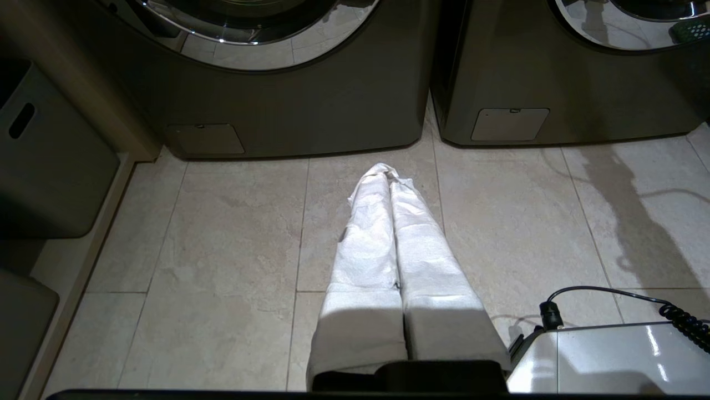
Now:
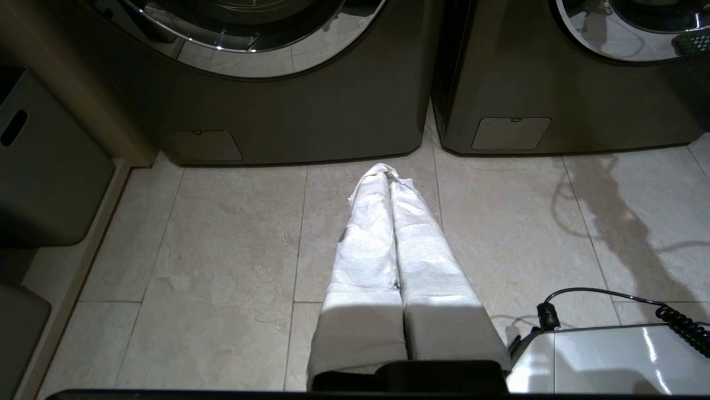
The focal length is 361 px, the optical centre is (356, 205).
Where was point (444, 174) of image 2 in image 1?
[444, 165]
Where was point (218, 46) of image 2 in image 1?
[221, 39]
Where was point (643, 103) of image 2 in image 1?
[640, 93]
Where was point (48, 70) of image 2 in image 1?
[54, 64]
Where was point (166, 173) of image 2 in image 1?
[169, 167]
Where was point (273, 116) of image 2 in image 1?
[275, 109]
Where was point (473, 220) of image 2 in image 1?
[473, 211]
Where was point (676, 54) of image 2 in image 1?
[673, 43]
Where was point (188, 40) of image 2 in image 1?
[191, 33]
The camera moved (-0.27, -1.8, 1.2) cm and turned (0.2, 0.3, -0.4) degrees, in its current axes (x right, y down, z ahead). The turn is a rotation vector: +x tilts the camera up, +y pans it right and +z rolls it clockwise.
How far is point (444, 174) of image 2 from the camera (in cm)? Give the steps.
Same point in image 1: (444, 165)
Lens distortion: small
With the camera's turn undone = (444, 165) rotated by (-0.2, -0.3, 0.4) degrees = (442, 167)
Parallax in y = 167 - 174 = -7 px, too small to triangulate
Estimated depth ≈ 94.4 cm
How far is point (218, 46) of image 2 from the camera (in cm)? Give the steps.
Same point in image 1: (221, 39)
Lens distortion: small
With the camera's turn undone = (221, 39) rotated by (-0.2, -0.3, 0.4) degrees = (220, 39)
Parallax in y = 39 - 46 = -7 px, too small to triangulate
Estimated depth ≈ 65.3 cm
